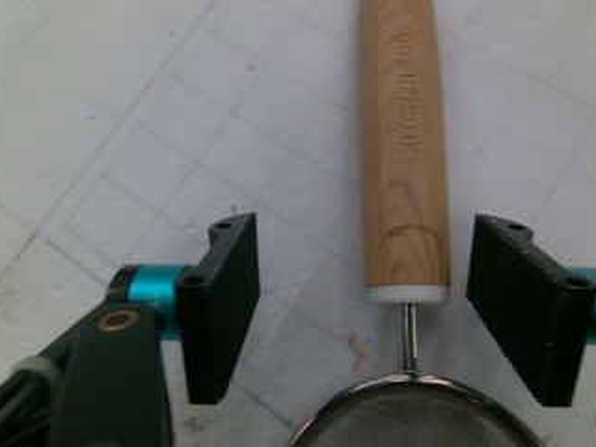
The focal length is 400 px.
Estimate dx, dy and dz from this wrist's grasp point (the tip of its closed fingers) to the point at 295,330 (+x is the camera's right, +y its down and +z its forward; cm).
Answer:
(-1.9, 2.4, 0.2)

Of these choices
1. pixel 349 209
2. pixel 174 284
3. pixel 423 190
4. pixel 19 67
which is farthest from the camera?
pixel 19 67

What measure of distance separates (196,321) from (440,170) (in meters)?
0.068

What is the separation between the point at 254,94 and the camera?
0.130 m

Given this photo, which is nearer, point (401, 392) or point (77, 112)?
point (401, 392)

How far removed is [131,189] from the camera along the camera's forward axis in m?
0.129

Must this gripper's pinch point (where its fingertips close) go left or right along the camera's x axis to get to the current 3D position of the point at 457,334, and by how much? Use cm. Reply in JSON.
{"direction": "right", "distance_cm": 2.5}

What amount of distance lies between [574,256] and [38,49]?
0.185m

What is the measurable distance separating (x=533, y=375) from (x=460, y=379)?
38 millimetres

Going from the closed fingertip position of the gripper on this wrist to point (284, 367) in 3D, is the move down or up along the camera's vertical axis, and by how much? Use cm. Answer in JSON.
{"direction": "down", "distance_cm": 3.3}

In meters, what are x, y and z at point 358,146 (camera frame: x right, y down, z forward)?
(0.019, -0.024, 0.122)

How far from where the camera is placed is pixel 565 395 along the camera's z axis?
0.066m

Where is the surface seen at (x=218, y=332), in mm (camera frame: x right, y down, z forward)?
(-14, 19, 72)

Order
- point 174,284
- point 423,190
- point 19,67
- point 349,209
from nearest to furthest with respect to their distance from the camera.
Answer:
point 174,284 < point 423,190 < point 349,209 < point 19,67

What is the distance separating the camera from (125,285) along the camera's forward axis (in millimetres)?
77

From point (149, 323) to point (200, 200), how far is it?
0.065m

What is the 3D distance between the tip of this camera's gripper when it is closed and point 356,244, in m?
0.004

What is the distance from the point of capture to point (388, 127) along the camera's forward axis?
0.103 metres

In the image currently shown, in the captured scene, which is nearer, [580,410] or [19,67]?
[580,410]

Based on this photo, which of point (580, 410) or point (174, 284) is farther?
point (580, 410)

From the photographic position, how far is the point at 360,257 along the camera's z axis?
11.5 cm

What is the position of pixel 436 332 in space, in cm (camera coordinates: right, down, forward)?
(3.8, 3.0, 10.8)

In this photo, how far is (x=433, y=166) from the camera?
99 millimetres

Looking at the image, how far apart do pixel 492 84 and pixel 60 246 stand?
0.142 meters

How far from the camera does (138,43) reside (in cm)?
14.0

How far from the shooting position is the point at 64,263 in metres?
0.127
